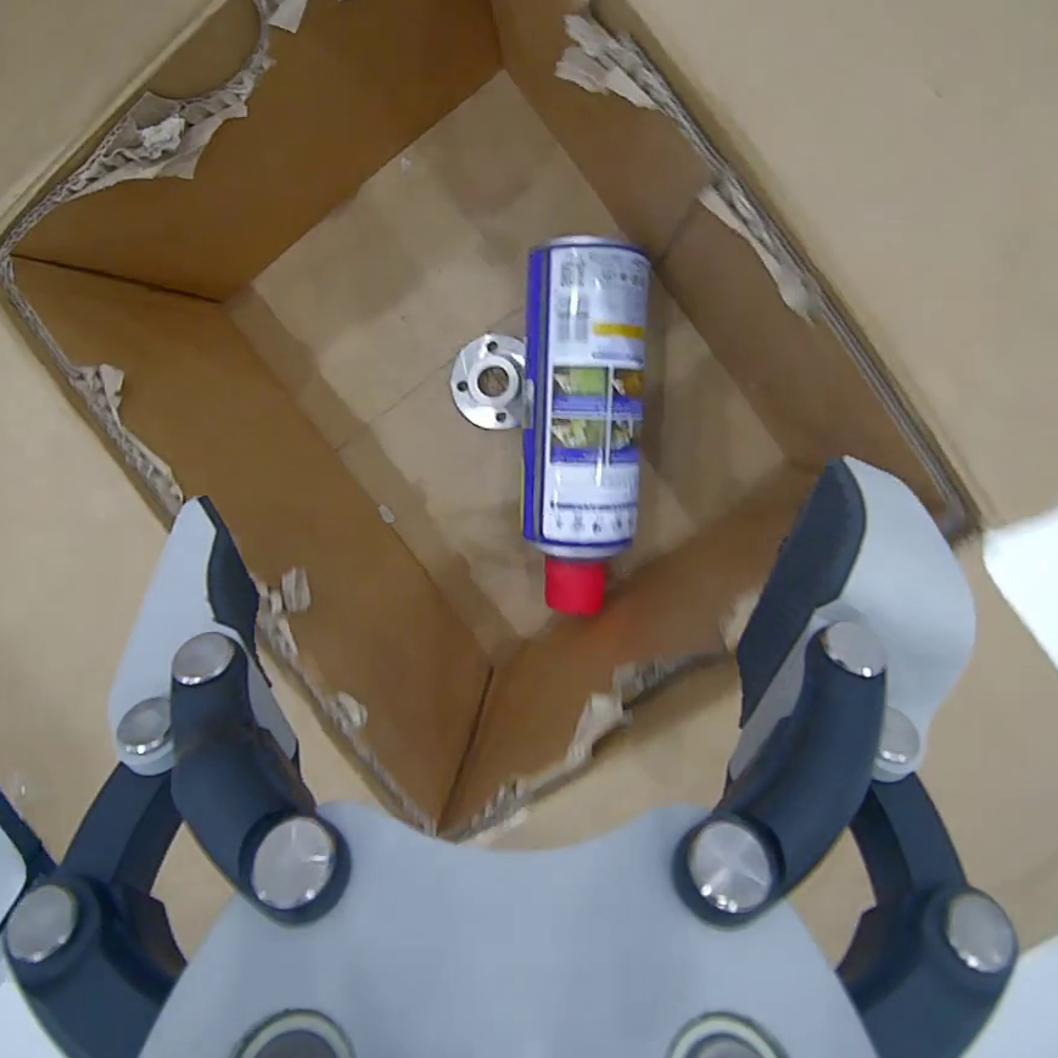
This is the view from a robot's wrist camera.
Input: Not the length, the width: how wide is the spray can, in inches?
Output: 2.5
Input: In the real world, how long is the spray can, in inches?
Output: 7.7
Input: How far does the box lie from the point of view of this shot, in inches?
Output: 10.3
Input: What's the depth to the spray can, in inches?
Output: 11.6
